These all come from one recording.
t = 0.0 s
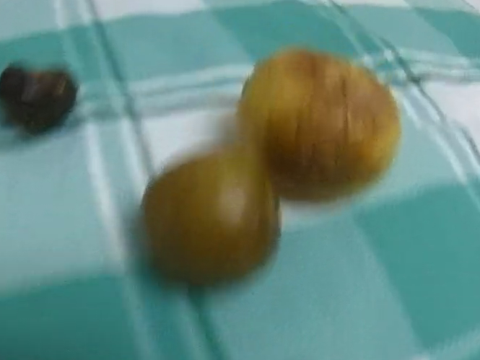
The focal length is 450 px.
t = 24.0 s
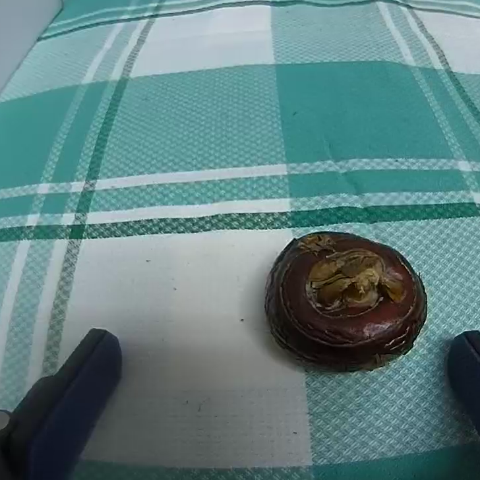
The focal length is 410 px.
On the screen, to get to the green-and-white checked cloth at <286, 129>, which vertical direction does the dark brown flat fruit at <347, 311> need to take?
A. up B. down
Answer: A.
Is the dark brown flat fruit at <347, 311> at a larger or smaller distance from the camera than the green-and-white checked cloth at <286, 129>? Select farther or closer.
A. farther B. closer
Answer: B.
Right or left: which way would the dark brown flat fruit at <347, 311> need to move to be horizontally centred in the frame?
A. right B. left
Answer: B.
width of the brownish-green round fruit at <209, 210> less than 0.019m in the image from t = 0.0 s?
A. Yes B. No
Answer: B.
